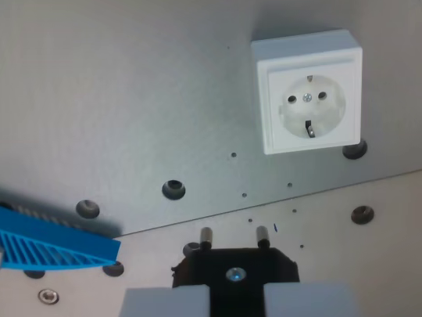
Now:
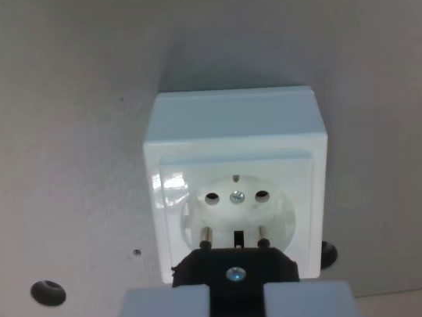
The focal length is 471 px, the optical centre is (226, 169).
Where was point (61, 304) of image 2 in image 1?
[181, 198]
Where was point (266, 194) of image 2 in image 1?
[324, 95]
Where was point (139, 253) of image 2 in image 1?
[235, 155]
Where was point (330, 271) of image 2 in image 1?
[362, 161]
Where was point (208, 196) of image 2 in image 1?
[289, 99]
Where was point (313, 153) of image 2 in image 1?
[355, 58]
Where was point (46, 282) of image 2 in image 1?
[172, 182]
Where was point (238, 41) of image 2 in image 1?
[300, 4]
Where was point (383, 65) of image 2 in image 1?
[390, 13]
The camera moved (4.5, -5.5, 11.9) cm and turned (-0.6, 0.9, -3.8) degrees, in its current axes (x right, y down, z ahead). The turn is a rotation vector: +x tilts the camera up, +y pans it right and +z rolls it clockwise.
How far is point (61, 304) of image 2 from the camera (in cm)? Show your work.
Same point in image 1: (181, 198)
Lens distortion: small
Corrected for the turn = (181, 198) rotated by (0.6, -0.9, 3.8) degrees = (172, 190)
Shift in y = 190 − 304 = -114 px
Pixels from centre = 190 − 169 = 21 px
Depth = (focal length × move down − pixels from centre × move ahead) ÷ shift = (471 × (-5.5) − 21 × 11.9) ÷ (-114) = (-2590.5 − 249.9) ÷ (-114) = -2840.4 ÷ (-114) = 24.9 cm
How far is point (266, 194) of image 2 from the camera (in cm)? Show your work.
Same point in image 1: (324, 95)
Lens distortion: small
Corrected for the turn = (324, 95) rotated by (0.6, -0.9, 3.8) degrees = (321, 97)
Shift in y = 97 − 194 = -97 px
Pixels from centre = 97 − 169 = -72 px
Depth = (focal length × move down − pixels from centre × move ahead) ÷ shift = (471 × (-5.5) − (-72) × 11.9) ÷ (-97) = (-2590.5 − (-856.8)) ÷ (-97) = -1733.7 ÷ (-97) = 17.9 cm
